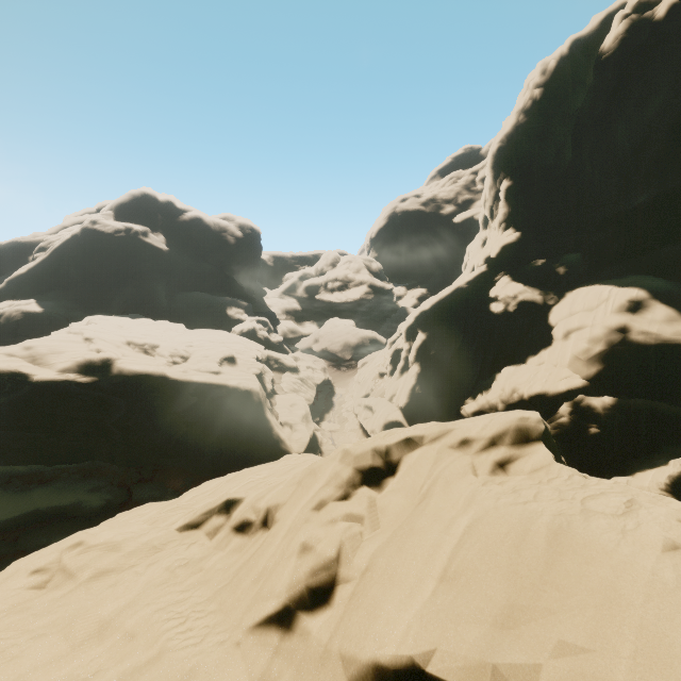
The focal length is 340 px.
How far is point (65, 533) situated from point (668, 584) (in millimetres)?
40597

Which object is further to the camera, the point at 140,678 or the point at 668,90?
the point at 668,90

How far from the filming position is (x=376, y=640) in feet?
18.8

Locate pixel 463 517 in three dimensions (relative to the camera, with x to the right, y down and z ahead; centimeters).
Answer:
(260, 375, 721)

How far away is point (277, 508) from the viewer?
9688mm

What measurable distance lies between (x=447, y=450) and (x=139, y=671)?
27.2ft

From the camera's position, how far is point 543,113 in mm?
33219

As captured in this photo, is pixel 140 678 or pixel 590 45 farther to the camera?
pixel 590 45

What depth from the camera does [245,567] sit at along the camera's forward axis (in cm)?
867

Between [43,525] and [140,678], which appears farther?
[43,525]

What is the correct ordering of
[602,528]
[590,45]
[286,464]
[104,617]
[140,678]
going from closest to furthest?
1. [602,528]
2. [140,678]
3. [104,617]
4. [286,464]
5. [590,45]

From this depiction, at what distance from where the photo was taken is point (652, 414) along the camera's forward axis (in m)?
23.0

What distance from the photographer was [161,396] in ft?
108

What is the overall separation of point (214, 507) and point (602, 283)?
109 ft

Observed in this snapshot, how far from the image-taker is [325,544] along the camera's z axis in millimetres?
7832

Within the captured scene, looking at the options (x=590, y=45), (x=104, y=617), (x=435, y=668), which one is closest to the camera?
(x=435, y=668)

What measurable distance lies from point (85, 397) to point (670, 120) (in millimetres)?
56059

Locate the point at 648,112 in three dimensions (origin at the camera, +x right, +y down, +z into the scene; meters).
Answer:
(25.98, -19.25, 28.72)

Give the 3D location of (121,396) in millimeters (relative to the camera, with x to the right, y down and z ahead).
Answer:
(-20159, 5150, 31391)

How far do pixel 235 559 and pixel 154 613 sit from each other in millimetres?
1983

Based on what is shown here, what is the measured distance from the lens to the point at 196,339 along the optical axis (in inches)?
1715

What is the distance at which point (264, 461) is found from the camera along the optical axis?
3288 cm

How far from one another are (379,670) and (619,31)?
43909mm
